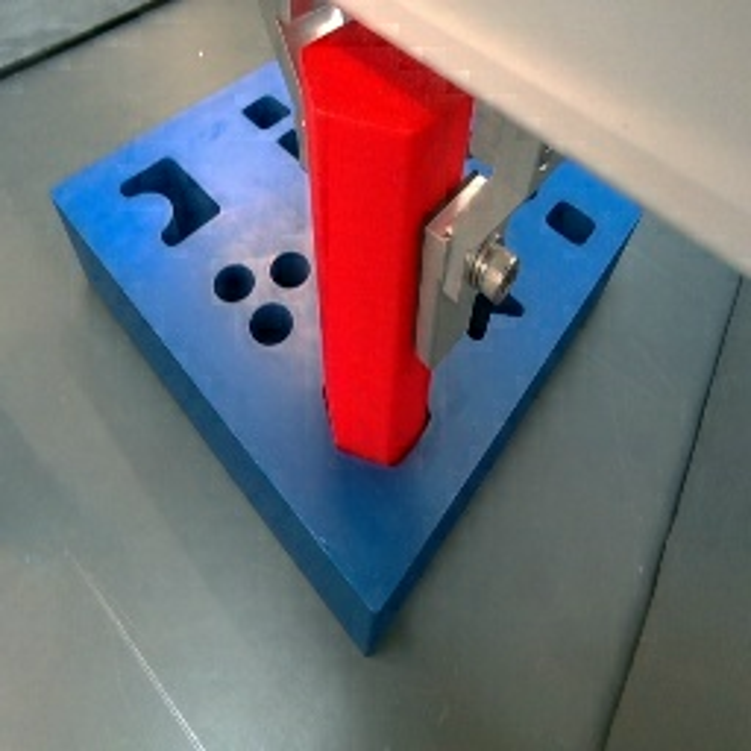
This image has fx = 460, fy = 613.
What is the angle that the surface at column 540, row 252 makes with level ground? 1°
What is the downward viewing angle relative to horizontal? 54°
